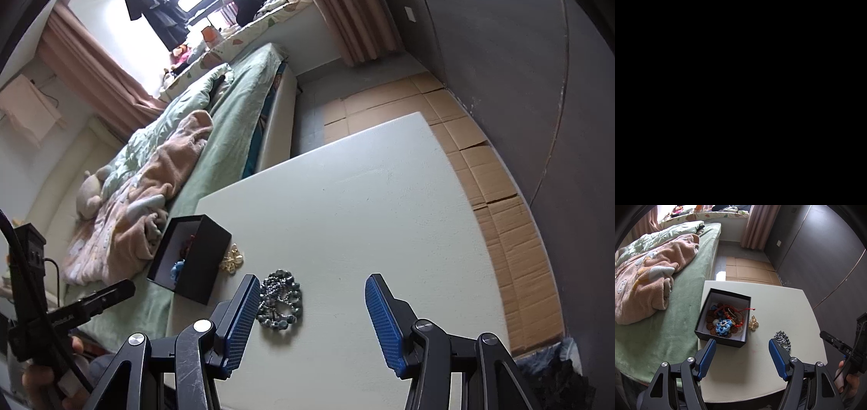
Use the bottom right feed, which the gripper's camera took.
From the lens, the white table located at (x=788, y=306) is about 33 cm away.
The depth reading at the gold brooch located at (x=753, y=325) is 26 cm.
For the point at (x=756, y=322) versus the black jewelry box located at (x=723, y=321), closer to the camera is the black jewelry box located at (x=723, y=321).
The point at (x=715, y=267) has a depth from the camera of 102 cm.
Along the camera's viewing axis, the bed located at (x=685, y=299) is 26 cm out.
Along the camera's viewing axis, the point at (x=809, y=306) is 35 cm out.
